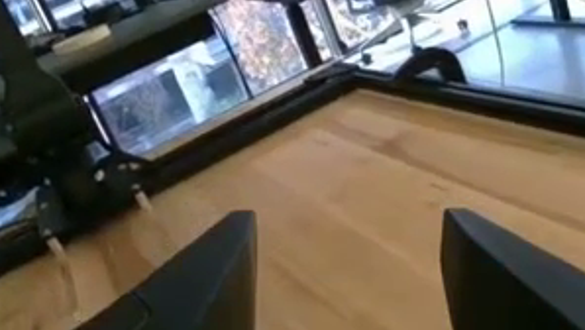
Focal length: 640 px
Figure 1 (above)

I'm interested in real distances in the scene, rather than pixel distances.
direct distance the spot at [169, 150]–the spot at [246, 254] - 76.8 cm.
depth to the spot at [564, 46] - 316.0 cm.
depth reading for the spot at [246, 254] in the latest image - 9.0 cm.
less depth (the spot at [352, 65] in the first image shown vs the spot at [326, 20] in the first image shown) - The spot at [352, 65] in the first image shown.
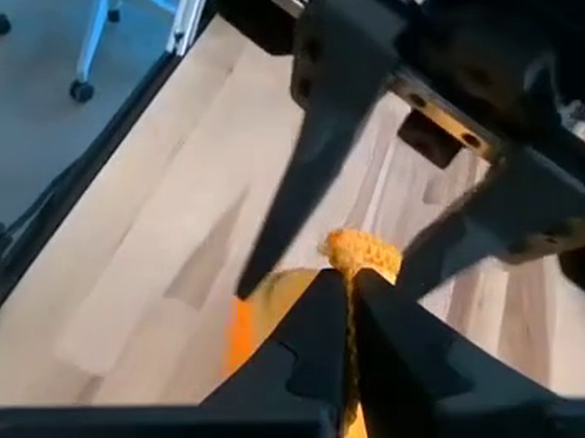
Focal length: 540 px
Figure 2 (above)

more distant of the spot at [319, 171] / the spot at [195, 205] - The spot at [195, 205].
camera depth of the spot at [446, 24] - 13.8 cm.
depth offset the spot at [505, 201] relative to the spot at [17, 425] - 10.4 cm.
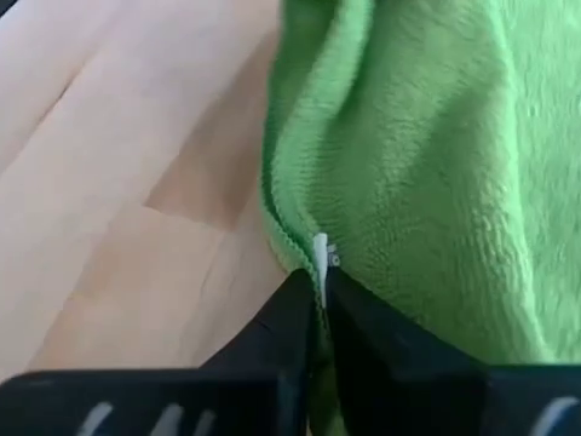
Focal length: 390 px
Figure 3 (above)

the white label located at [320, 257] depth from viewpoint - 10.4 cm.
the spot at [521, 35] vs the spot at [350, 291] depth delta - 4.2 cm.
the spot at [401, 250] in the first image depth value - 46.0 cm.
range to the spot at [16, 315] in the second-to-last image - 38.7 cm.
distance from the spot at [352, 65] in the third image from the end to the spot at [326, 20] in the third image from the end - 238.4 cm.
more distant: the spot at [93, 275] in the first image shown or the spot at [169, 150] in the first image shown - The spot at [169, 150] in the first image shown.
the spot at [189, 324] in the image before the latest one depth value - 40.1 cm.
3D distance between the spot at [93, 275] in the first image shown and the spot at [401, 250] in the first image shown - 31.3 cm.
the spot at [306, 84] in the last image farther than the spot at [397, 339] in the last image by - 5.0 cm.
